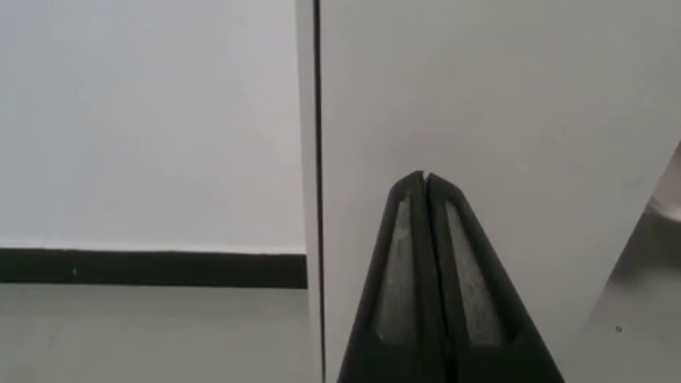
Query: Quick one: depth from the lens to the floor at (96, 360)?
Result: Maybe 57.8 cm.
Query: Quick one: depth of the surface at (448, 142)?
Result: Maybe 26.0 cm.
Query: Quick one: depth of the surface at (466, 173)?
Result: Maybe 27.2 cm.
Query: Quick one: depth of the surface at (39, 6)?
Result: Maybe 46.0 cm.
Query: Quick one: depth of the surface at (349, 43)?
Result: Maybe 22.7 cm.
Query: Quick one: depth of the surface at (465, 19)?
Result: Maybe 22.1 cm.
